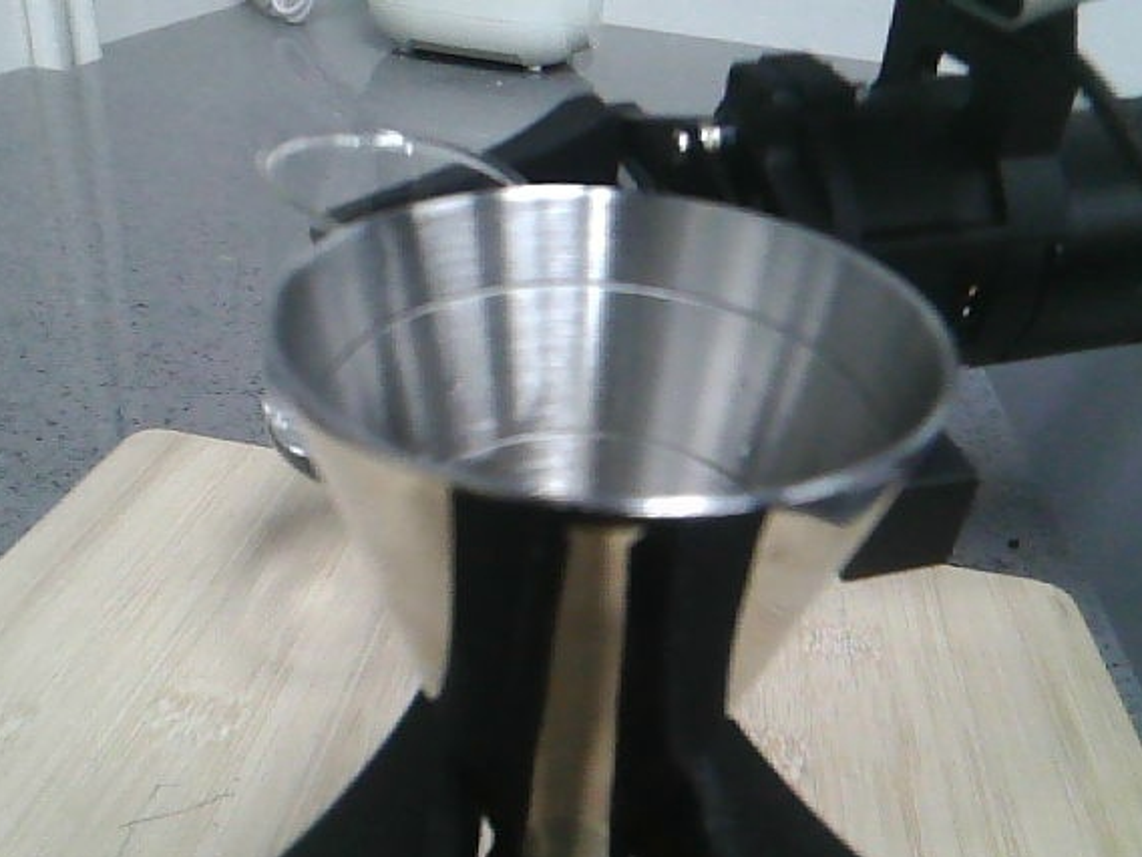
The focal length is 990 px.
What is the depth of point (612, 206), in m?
0.106
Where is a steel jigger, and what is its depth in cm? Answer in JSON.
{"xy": [610, 421], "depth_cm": 11.7}
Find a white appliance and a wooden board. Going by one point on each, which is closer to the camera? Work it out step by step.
White appliance: pixel (515, 31), depth ≈ 85.5 cm
Wooden board: pixel (171, 674), depth ≈ 22.0 cm
Compare the depths: 22.0 < 85.5
Answer: wooden board
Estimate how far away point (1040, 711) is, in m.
0.240
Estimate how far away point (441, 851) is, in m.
0.073
